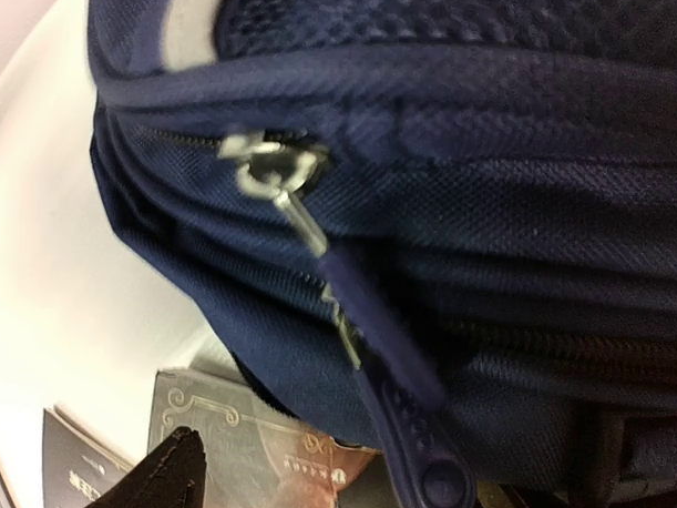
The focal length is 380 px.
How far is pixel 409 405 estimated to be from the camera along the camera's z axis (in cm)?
6.0

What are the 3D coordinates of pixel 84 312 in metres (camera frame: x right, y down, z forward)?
(-0.149, 0.034, 0.189)

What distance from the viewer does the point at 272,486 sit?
13.2 centimetres

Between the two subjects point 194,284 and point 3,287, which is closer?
point 194,284

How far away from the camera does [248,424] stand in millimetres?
138

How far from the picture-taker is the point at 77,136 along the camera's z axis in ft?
0.740

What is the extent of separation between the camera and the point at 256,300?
0.074 m

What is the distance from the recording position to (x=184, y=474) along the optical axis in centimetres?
6.8

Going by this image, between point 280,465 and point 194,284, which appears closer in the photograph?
point 194,284

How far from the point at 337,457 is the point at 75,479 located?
17.6cm

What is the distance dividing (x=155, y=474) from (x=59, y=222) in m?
0.223

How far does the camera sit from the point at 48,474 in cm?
17.5

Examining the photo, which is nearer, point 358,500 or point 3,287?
point 358,500

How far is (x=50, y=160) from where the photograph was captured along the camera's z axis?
0.763ft

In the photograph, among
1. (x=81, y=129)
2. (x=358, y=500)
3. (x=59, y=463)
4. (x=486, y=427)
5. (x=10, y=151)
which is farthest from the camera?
(x=10, y=151)

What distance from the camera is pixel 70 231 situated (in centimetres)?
20.6

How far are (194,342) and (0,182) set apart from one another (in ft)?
0.973

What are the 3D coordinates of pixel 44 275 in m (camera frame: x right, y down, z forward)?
(-0.200, 0.015, 0.208)

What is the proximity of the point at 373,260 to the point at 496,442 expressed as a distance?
0.041m

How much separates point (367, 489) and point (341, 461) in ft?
0.048

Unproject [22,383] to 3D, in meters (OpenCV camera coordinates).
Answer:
(-0.229, 0.094, 0.200)

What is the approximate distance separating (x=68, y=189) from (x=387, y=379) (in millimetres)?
257

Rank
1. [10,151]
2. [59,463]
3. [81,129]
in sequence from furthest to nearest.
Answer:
[10,151] → [81,129] → [59,463]
